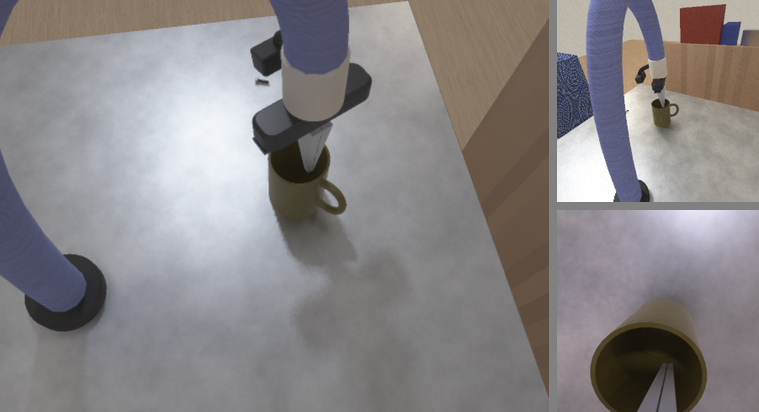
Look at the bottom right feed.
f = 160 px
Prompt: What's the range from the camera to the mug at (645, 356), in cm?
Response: That's 18.5 centimeters.

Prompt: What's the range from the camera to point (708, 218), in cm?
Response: That's 16.0 centimeters.

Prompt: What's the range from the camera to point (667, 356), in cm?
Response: That's 19.3 centimeters.

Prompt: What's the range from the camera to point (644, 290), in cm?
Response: That's 18.4 centimeters.

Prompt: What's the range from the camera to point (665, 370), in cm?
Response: That's 11.4 centimeters.

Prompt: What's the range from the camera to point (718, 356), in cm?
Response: That's 19.1 centimeters.

